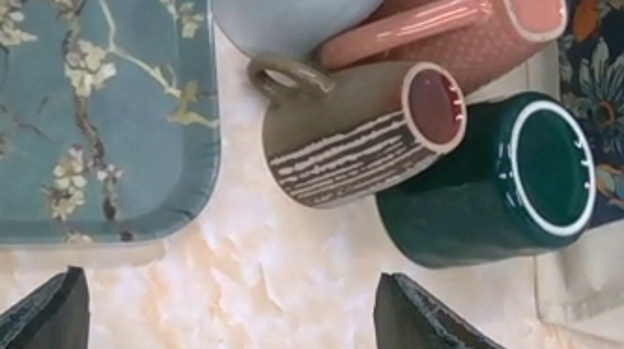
| the mug seen at (361, 122) - width | 6.3 centimeters |
| the mug seen at (361, 122) estimated length | 9.8 centimeters |
| the mug seen at (361, 122) distance from lens | 36.1 centimeters |
